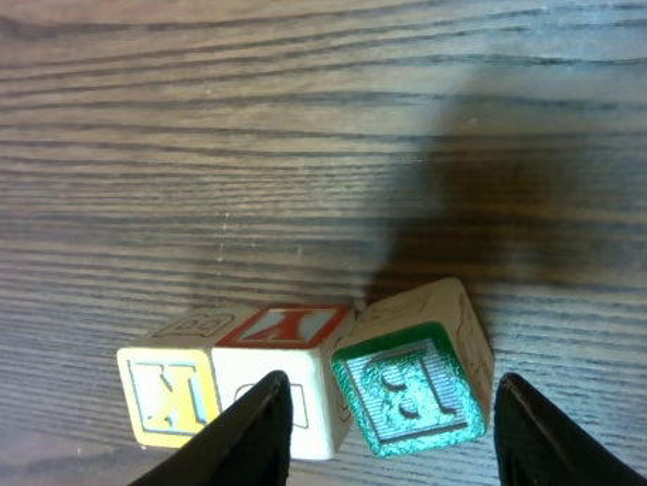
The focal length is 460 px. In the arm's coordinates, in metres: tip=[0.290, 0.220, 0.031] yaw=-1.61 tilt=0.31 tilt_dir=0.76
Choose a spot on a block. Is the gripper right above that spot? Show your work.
Block: pixel (412, 359)
Spot straight below the gripper: (398, 377)
Offset right in the image ≈ 0.003 m
Offset up in the image ≈ 0.005 m
Image right, in the arm's axes = (cos(yaw), sin(yaw)) = (cos(-1.61), sin(-1.61)) = (-0.039, -0.999)
Image up, in the arm's axes = (-sin(yaw), cos(yaw)) = (0.999, -0.039)
Move = offset right × image right + offset up × image up = 0.003 × (-0.039, -0.999) + 0.005 × (0.999, -0.039) = (0.005, -0.003) m
New position = tip + move = (0.290, 0.220) + (0.005, -0.003) = (0.295, 0.217) m
Length of the move = √(0.005² + (-0.003)²) = 0.006 m
Lined up (within 0.02 m)? 0.006 < 0.02, so yes
